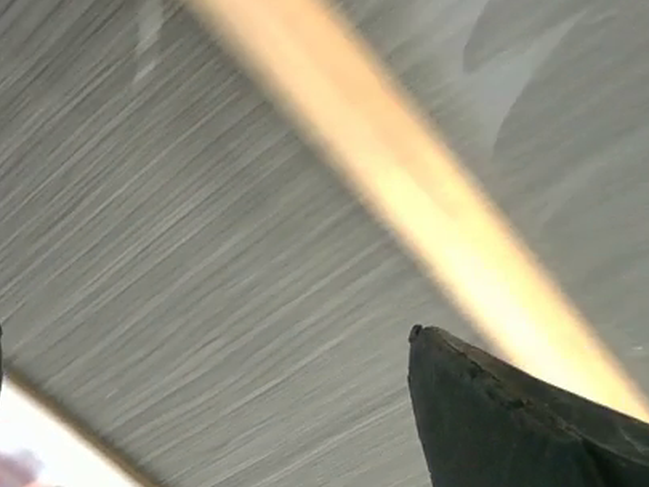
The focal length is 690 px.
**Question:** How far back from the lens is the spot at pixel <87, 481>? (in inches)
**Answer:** 10.1in.

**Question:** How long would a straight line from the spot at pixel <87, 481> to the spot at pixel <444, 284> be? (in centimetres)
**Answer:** approx 15.4cm

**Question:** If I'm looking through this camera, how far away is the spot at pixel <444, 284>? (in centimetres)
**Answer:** The depth is 22.5cm.

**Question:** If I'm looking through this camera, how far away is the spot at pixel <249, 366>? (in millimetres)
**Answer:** Looks like 236mm.

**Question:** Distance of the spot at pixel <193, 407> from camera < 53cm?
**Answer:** yes

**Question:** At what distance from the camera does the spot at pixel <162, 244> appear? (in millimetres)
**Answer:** Somewhere near 209mm.

